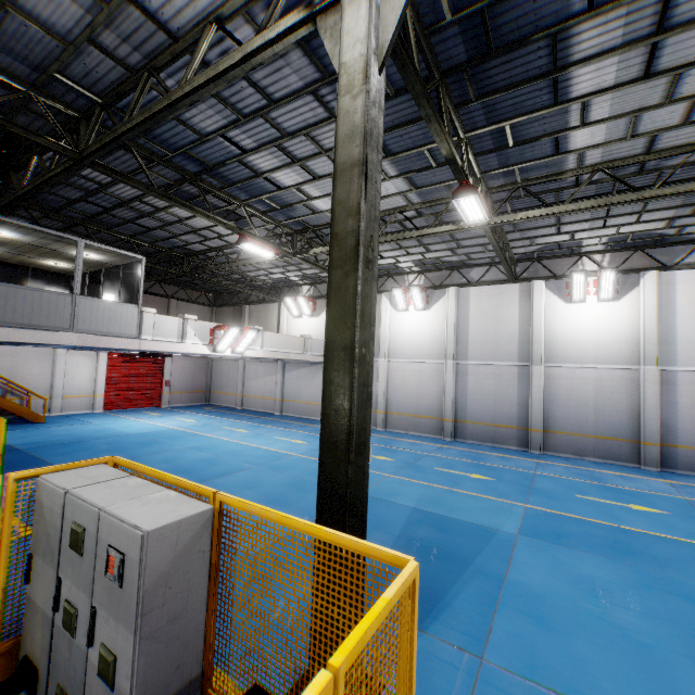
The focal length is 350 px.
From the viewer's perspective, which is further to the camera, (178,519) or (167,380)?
(167,380)

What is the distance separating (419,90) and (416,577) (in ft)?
21.6

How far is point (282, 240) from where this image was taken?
1595 cm

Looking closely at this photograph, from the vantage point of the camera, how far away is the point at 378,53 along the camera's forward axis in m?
3.98

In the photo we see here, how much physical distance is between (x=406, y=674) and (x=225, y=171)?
11.7 m

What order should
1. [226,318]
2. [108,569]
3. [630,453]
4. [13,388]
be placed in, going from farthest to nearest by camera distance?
[226,318] > [13,388] > [630,453] > [108,569]

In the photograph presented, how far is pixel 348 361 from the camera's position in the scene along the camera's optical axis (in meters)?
3.67

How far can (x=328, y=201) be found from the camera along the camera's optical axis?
12.0m

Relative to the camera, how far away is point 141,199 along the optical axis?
12.5m

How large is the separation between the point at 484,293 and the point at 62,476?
58.1 ft

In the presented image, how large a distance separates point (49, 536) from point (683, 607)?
8716mm

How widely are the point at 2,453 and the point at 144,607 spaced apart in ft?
20.3

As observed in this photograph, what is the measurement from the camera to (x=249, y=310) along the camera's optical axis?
27.0m

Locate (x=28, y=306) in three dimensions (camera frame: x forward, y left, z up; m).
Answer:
(9.99, 9.16, 1.17)

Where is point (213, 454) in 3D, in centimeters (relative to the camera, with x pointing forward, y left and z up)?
(1313, 507, -404)

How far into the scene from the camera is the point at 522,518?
855cm

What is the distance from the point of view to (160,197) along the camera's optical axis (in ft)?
31.8

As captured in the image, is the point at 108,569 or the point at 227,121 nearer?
the point at 108,569

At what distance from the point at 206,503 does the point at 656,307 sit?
58.0ft

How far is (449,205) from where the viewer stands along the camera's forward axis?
1122cm

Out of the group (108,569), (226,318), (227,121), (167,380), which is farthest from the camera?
(226,318)

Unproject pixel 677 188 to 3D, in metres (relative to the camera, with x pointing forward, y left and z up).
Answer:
(8.30, -7.87, 3.80)

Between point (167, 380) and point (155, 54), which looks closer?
point (155, 54)
